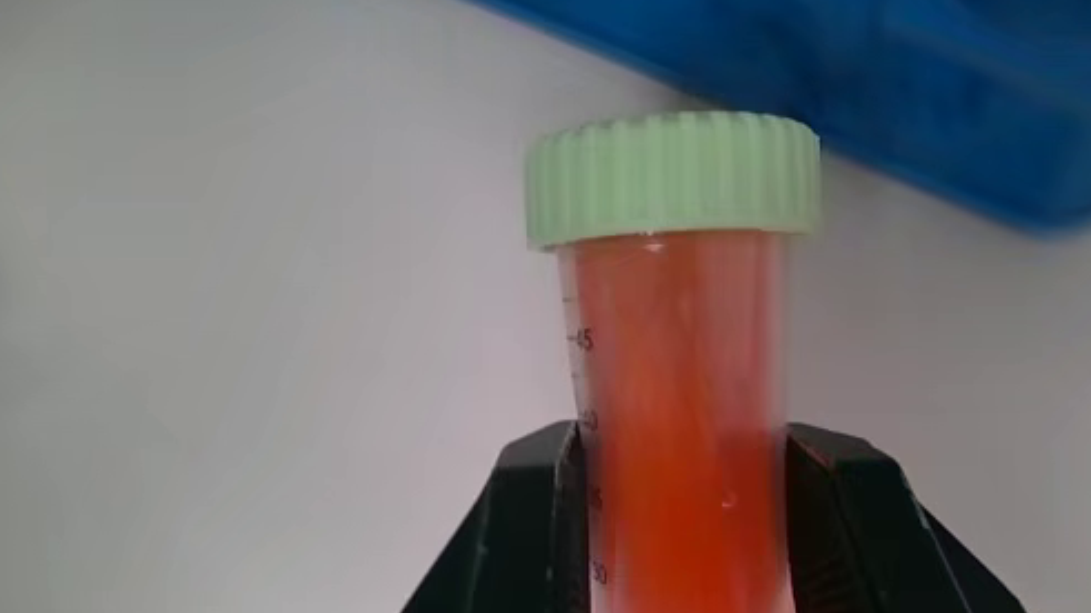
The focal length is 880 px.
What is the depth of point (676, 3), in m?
0.144
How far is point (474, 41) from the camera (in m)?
0.152
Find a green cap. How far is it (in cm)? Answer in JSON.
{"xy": [672, 169], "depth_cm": 8.2}
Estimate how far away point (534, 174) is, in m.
0.090
